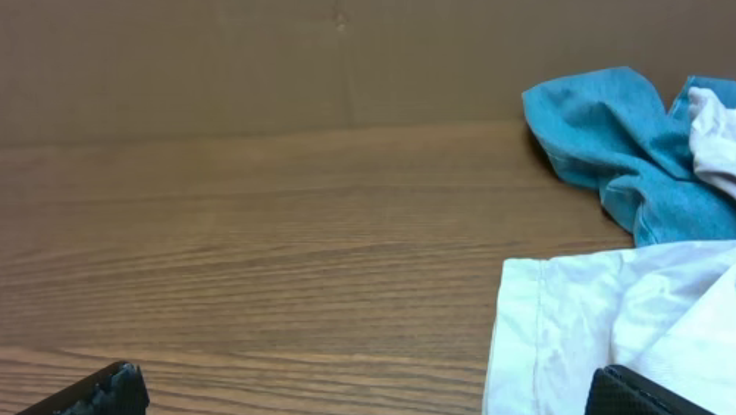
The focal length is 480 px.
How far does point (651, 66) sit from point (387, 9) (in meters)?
0.313

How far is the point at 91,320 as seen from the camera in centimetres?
36.7

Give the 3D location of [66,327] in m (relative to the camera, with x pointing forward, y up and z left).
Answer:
(0.364, -0.093, 0.233)

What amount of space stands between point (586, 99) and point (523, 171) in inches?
3.56

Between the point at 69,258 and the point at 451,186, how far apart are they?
14.70 inches

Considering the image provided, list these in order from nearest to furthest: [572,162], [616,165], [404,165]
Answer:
[616,165]
[572,162]
[404,165]

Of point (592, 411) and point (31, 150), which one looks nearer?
point (592, 411)

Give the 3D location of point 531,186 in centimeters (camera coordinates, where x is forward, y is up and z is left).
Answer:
(46.5, 2.1, -15.9)

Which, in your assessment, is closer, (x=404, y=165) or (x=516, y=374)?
(x=516, y=374)

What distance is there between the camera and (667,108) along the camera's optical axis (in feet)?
1.817

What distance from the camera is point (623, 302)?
27.4 cm

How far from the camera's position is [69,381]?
0.318 metres

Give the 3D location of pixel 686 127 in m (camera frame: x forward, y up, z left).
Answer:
(0.398, 0.067, -0.267)

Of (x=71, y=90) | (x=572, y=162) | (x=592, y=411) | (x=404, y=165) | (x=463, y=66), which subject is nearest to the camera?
(x=592, y=411)

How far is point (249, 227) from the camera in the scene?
45.7cm

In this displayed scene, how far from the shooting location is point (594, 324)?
11.66 inches

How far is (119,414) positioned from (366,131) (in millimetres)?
552

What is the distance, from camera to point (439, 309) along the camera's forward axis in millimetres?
339

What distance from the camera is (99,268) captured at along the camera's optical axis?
42.6cm

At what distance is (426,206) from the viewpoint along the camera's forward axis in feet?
1.490

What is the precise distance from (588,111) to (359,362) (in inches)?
13.02

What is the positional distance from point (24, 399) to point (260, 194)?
268mm

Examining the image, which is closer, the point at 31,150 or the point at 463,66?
the point at 463,66
